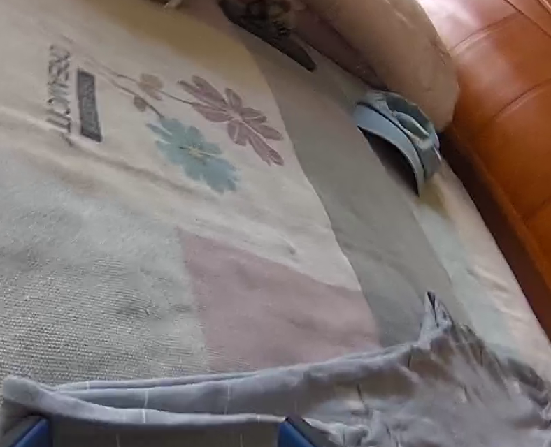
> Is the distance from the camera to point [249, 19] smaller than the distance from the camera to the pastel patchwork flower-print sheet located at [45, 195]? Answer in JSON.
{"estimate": false}
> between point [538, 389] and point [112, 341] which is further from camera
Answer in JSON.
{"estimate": "point [538, 389]"}
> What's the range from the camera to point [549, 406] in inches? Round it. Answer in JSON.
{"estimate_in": 22}
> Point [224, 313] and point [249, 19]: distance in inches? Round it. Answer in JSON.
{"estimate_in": 22}
